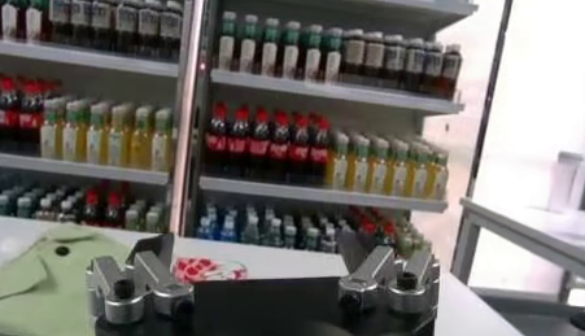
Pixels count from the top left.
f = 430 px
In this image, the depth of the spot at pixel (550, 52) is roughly 84.9 in.
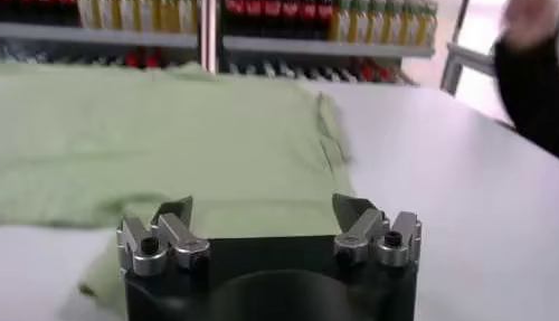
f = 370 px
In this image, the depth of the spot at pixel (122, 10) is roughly 41.6 in.
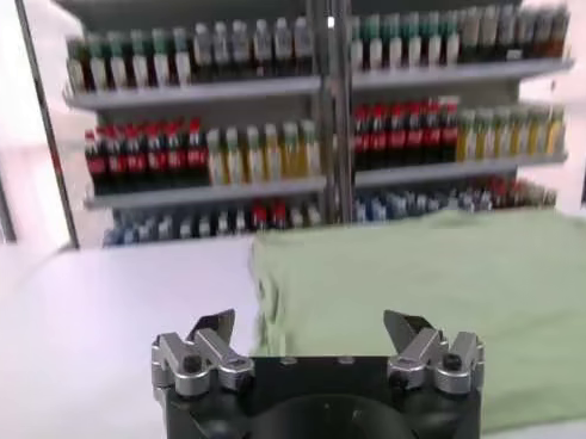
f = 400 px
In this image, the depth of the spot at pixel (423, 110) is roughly 59.4 in.
